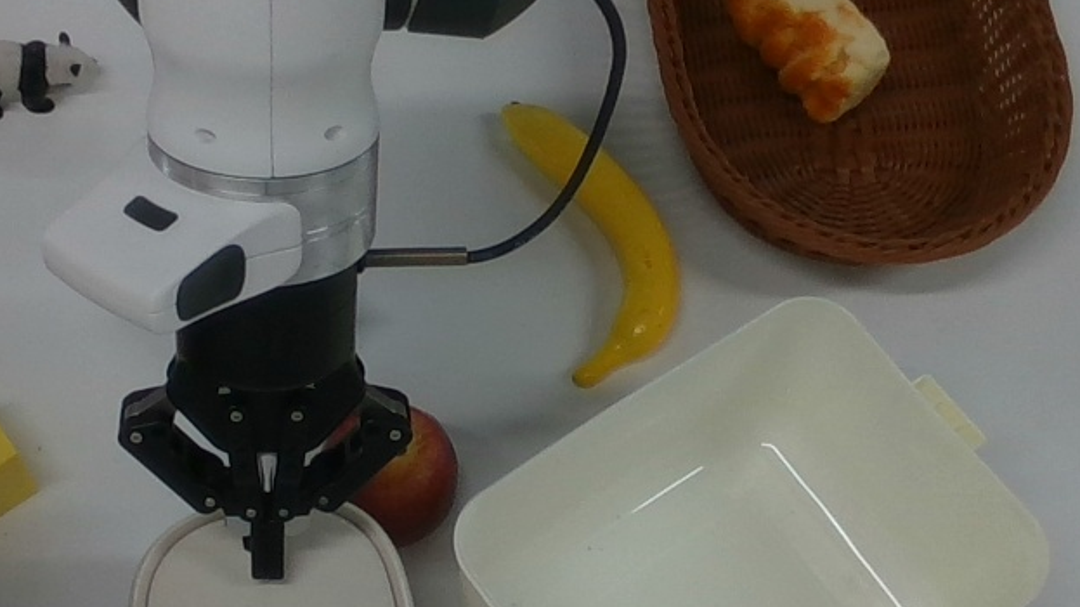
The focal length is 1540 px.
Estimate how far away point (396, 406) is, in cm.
67.1
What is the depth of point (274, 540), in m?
0.696
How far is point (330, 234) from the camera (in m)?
0.573
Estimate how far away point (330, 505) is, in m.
0.683
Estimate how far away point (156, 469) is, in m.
0.665
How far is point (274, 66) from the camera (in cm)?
52.3
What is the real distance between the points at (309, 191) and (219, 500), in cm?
17.9
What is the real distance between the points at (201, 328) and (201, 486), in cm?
9.6
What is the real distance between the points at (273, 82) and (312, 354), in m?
0.124
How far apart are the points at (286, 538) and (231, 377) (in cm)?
11.8
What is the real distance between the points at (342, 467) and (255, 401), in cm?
5.3
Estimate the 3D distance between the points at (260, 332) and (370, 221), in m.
0.060
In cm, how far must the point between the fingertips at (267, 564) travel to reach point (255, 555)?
2.0
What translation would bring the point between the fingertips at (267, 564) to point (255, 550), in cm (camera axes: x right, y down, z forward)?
-0.4, -0.9, -2.1
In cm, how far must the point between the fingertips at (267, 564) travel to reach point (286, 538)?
2.6
